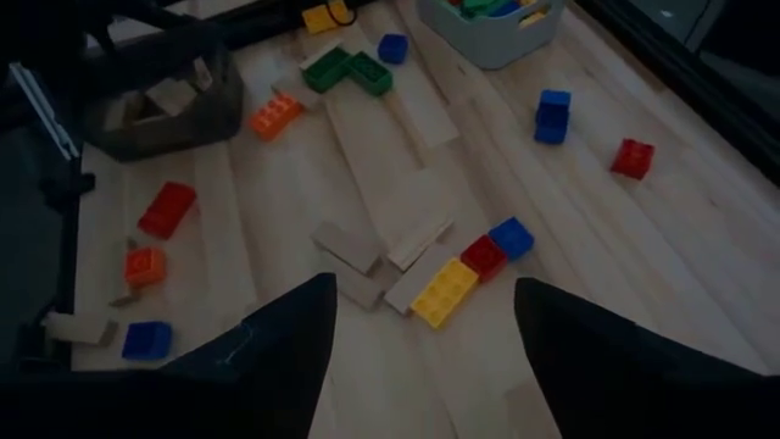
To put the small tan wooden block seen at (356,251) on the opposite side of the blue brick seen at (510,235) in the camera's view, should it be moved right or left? Right
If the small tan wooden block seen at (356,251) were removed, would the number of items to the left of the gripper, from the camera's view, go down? Yes
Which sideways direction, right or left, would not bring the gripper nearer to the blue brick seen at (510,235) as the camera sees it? Left
